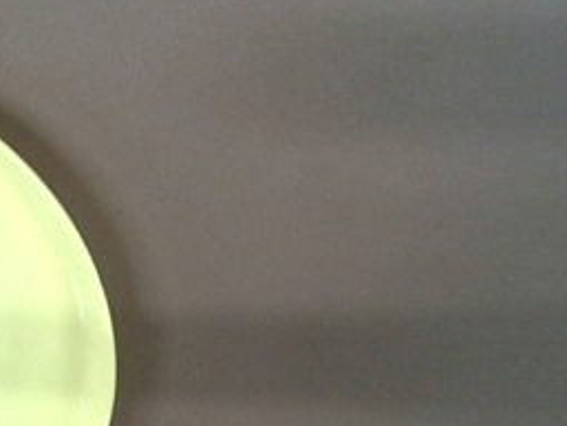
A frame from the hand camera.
Seen from the camera, pixel <371, 352> lies at a depth of 27.6 cm.
Going straight from pixel <415, 307> to pixel <411, 363> covers 1.9 cm.
The Euclidean distance from pixel <479, 294> to pixel <14, 197> measures 14.4 cm.
